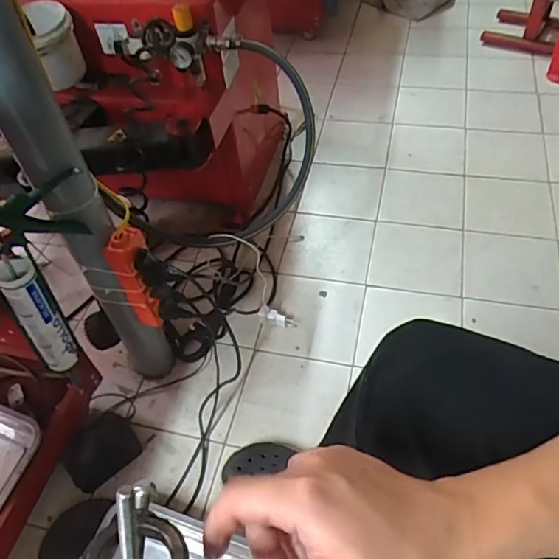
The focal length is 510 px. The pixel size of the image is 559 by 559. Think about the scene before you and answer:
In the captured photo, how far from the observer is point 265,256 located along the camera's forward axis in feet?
3.93

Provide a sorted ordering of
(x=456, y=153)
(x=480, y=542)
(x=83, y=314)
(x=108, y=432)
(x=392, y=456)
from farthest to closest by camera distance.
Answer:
(x=456, y=153) → (x=83, y=314) → (x=108, y=432) → (x=392, y=456) → (x=480, y=542)

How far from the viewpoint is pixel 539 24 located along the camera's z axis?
1808 millimetres

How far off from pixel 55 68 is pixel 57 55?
27mm

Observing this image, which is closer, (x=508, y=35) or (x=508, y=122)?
(x=508, y=122)

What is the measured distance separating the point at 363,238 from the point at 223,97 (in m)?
0.46

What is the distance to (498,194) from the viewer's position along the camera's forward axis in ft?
4.32

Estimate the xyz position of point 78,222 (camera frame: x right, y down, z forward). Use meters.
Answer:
(-0.274, -0.078, 0.696)

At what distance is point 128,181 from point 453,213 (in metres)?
0.78

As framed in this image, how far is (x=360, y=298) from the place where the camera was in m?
1.12

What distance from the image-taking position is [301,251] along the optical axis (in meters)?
1.23

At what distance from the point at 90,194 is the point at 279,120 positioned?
96.1 cm

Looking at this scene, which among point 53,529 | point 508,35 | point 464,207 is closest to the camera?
point 53,529

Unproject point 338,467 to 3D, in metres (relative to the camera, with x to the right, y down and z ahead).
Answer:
(0.030, 0.095, 0.261)

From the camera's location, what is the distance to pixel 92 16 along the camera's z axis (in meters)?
0.98

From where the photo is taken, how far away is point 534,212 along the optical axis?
1263mm

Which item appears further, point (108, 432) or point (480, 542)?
point (108, 432)

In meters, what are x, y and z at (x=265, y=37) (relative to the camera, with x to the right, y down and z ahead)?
(-0.047, -0.840, 1.761)

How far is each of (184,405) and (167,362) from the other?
9.4 centimetres

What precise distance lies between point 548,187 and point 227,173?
824 millimetres

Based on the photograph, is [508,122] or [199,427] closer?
[199,427]

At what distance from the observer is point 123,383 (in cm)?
104.8

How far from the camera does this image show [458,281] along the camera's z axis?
113.5cm
